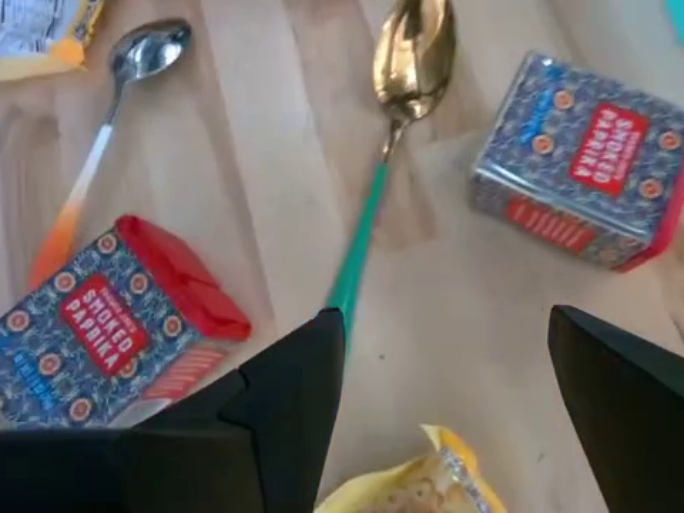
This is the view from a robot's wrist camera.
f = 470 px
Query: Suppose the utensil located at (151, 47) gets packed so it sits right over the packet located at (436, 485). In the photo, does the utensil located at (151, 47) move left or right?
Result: Right.
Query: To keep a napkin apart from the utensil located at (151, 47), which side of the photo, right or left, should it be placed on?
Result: Right.
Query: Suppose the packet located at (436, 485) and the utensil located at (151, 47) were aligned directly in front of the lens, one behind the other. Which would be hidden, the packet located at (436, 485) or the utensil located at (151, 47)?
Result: The utensil.
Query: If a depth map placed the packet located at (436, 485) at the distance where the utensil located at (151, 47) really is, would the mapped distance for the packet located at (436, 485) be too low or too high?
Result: Too high.
